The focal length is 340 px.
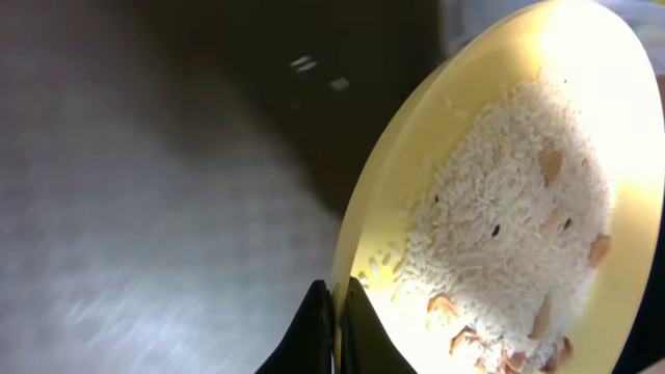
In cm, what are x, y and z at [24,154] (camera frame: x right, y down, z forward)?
(-14.4, -1.5, 15.8)

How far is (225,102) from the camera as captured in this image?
0.624 ft

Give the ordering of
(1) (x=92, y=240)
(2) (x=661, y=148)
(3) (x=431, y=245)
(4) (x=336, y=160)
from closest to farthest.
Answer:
(3) (x=431, y=245)
(2) (x=661, y=148)
(1) (x=92, y=240)
(4) (x=336, y=160)

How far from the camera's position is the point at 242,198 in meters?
0.20

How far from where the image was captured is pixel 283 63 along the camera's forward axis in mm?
200

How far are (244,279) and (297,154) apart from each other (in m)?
0.08

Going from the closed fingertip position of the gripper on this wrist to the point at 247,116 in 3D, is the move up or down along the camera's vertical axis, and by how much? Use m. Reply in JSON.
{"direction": "up", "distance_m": 0.075}

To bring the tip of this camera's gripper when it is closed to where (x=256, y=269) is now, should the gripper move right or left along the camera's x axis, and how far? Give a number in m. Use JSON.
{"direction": "left", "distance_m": 0.045}

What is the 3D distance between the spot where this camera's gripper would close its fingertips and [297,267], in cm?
12.6

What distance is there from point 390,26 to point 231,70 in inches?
4.34

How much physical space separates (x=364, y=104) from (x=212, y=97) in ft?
0.31

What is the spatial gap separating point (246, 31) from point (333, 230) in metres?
0.13

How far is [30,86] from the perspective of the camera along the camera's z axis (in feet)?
0.51

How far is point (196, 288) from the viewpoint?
0.20 metres

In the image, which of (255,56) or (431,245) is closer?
(431,245)

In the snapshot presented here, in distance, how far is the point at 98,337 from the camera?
17.7cm

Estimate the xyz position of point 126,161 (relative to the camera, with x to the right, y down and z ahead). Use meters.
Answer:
(-0.106, -0.013, 0.174)

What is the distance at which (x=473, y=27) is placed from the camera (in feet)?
0.82

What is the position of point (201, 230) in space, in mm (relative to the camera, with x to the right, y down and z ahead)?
(-73, 25, 192)

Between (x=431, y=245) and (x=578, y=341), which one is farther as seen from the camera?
(x=578, y=341)

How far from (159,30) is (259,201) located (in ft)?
0.34

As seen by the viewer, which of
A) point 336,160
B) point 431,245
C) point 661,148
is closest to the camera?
point 431,245

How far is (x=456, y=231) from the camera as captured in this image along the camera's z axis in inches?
4.41

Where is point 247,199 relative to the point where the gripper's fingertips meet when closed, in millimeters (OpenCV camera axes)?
(-48, -26, 106)

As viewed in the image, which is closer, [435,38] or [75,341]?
[75,341]

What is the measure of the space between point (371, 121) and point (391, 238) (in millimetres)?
140

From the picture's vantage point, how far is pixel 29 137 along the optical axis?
158 mm
